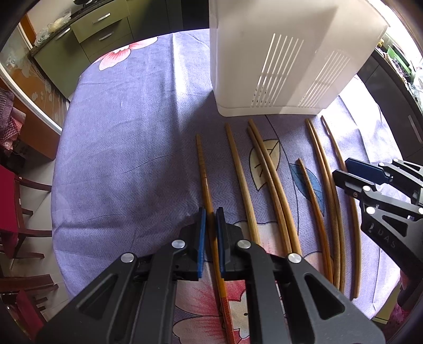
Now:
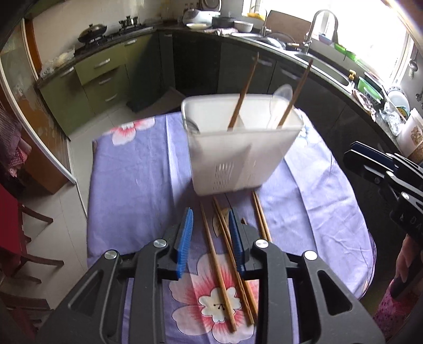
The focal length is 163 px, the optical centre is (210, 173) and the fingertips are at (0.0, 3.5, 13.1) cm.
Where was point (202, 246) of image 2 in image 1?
[232, 208]
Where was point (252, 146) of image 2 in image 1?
[337, 11]
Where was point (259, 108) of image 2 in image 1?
out of view
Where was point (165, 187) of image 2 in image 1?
[164, 106]
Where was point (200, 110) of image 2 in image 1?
out of view
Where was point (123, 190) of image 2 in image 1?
[100, 119]
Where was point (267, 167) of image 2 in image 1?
[341, 76]
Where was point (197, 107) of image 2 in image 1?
out of view
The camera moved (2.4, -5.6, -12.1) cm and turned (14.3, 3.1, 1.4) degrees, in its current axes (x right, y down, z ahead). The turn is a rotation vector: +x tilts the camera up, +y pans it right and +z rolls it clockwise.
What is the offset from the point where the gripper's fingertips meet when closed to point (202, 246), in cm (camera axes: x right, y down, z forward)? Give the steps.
Same point in image 1: (232, 208)
Lens distortion: small
Corrected for the turn = (232, 208) rotated by (-14.3, -3.1, -1.4) degrees = (226, 253)
Disparity in x = 226 - 202 = 24 px
Pixels from centre = 226 - 210 = 16 px
Depth = (focal length * move right - pixels from centre * move ahead) / disparity = (163 * 2.4 - 16 * (-12.1)) / 24 = (391.2 - (-193.6)) / 24 = 584.8 / 24 = 24.4 cm
Right of the camera: about -1.2 cm
Down from the camera: about 11.7 cm
From the fingertips = (right, down, depth) - fingertips = (-1.2, 11.7, 24.4) - (0.0, 3.5, 13.1) = (-1.2, 8.2, 11.3) cm
Would the fingertips close on that exact spot? no
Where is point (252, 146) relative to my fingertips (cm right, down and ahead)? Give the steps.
Same point in image 1: (337, 11)
Lens distortion: too large to triangulate
Depth by eye: about 18.0 cm
Right of the camera: about 4.8 cm
Down from the camera: about -3.1 cm
From the fingertips = (right, down, depth) - fingertips = (4.8, -3.1, 18.0) - (0.0, 3.5, 13.1) = (4.8, -6.6, 4.9) cm
Would the fingertips close on that exact spot? no
